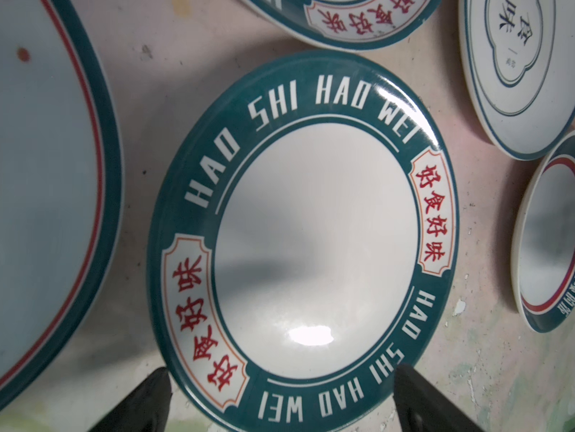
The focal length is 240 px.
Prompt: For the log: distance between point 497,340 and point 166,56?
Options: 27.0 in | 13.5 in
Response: 13.5 in

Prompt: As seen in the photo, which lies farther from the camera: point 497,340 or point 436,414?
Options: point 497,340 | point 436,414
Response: point 497,340

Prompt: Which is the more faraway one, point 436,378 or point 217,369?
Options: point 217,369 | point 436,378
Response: point 436,378

